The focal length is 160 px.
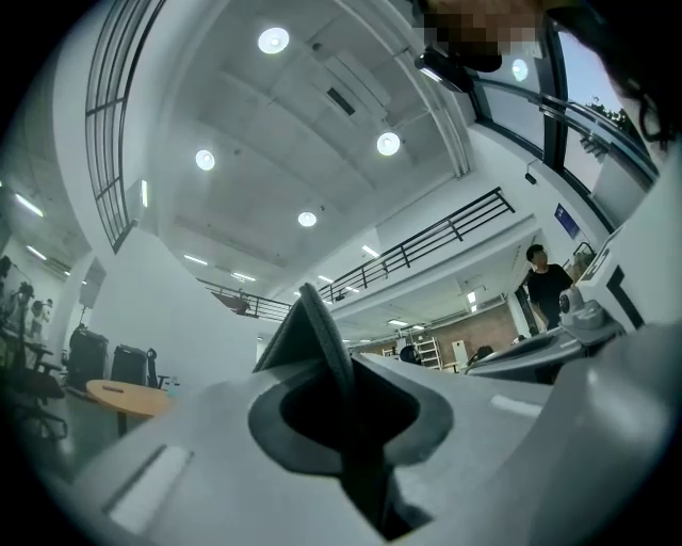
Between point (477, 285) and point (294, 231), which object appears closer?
point (477, 285)

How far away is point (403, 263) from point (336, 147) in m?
3.44

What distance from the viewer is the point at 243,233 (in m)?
5.47

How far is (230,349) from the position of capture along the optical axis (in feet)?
10.14

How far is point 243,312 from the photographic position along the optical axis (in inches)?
203.42

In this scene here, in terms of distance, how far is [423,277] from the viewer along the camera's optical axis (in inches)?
119.73

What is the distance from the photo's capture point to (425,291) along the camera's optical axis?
3312 millimetres

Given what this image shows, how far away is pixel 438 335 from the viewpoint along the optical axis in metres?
6.04

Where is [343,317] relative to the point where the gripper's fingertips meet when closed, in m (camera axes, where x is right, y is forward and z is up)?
(0.025, 4.129, -1.099)

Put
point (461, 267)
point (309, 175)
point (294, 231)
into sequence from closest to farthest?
point (461, 267), point (309, 175), point (294, 231)

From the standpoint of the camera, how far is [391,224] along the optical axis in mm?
4364

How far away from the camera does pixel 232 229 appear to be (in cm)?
523.8

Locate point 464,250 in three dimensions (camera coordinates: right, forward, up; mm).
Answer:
(2250, 2552, 452)

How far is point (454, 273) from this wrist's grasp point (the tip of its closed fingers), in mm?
3411

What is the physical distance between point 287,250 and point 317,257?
147.7 centimetres

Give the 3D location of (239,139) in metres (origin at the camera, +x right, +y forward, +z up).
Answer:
(-2.631, 2.958, 3.458)

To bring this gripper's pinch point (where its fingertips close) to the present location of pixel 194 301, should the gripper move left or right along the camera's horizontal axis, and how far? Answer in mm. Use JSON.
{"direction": "left", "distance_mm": 3260}

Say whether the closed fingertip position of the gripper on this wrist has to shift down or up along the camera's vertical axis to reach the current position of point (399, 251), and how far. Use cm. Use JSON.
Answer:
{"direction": "up", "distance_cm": 63.2}

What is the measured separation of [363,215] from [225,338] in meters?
5.16

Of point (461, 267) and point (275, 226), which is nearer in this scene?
point (461, 267)

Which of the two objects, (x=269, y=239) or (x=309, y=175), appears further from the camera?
(x=269, y=239)

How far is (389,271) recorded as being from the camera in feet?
12.59

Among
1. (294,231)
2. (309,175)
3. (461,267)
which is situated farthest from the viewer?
(294,231)

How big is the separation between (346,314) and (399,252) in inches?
81.43

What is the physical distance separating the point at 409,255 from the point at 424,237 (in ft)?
1.82

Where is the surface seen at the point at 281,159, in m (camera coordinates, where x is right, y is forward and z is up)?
(-1.638, 3.666, 3.119)

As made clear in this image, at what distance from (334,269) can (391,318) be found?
3205 mm
